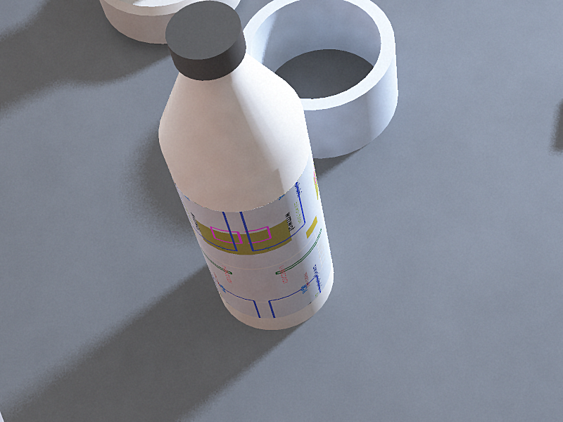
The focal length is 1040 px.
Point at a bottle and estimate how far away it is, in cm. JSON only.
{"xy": [244, 171], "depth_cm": 43.9}
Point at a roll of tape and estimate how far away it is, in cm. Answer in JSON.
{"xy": [336, 31], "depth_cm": 64.5}
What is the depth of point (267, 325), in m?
0.560
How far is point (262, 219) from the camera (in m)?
0.468
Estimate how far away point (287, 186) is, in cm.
46.0
